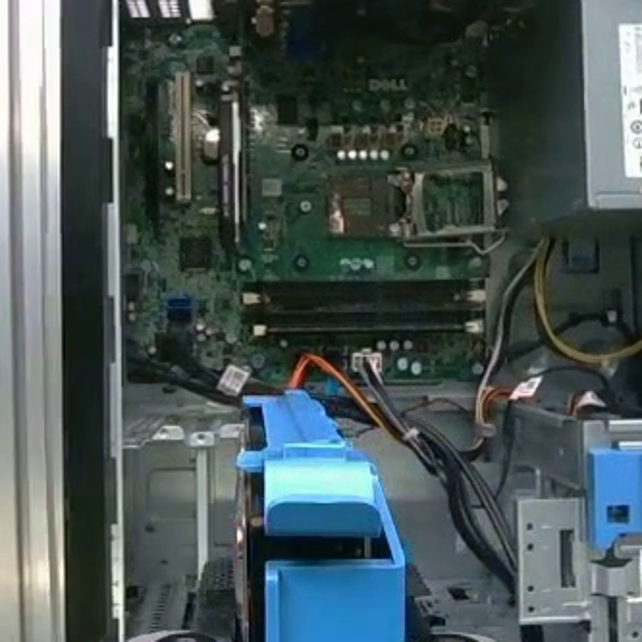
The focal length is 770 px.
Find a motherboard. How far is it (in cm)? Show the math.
Position in the image: (313, 197)
Endpoints: (312, 54), (312, 349)
Apparent size = 349 - 54 = 295 px
Real size: about 20.1 cm
Distance = focal length * real size / apparent size = 770 * 20.1 / 295 = 52.5 cm
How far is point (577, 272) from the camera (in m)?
0.529
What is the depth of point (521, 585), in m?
0.368
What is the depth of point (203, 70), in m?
0.518
